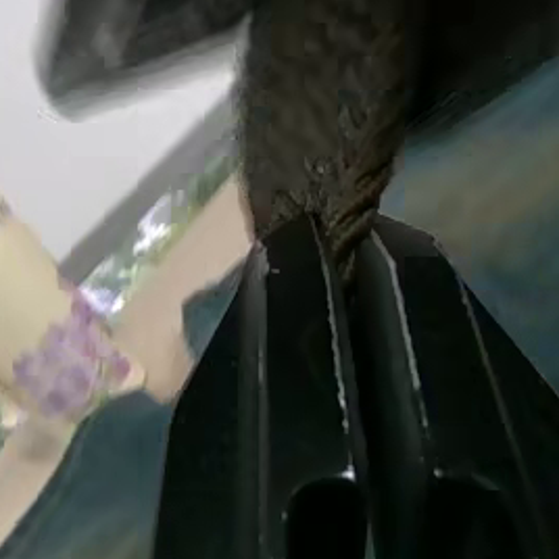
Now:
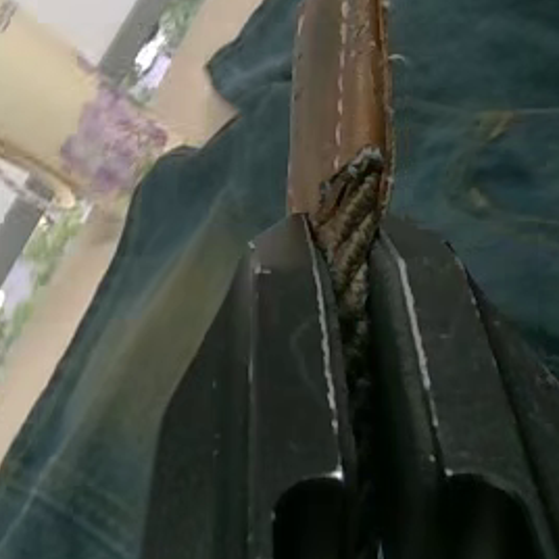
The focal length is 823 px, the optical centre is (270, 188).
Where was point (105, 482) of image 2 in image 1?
out of view
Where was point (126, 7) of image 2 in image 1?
[123, 192]
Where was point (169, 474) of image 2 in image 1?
on the gripper
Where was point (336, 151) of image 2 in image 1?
moved
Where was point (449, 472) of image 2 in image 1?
on the gripper
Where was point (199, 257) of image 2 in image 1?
[126, 548]
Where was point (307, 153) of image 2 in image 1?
on the gripper
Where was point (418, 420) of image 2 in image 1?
on the gripper
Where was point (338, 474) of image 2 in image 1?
on the gripper
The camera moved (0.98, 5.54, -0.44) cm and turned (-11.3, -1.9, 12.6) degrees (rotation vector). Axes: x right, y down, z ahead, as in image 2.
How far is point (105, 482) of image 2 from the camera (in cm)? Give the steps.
Same point in image 1: out of view, so can't triangulate
Depth by eye ~ 30.0 cm
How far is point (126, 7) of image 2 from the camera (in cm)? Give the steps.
Same point in image 1: (123, 192)
Lens distortion: small
Corrected for the turn = (123, 192) rotated by (11.3, 1.9, -12.6) degrees = (135, 59)
Disparity in y = 59 - 7 = 52 px
Pixels from centre = 59 - 188 = -129 px
Depth = (focal length * move down - pixels from centre * move ahead) / disparity = (823 * 5.54 - (-129) * (-0.44)) / 52 = (4559.42 - 56.76) / 52 = 4502.66 / 52 = 86.6 cm
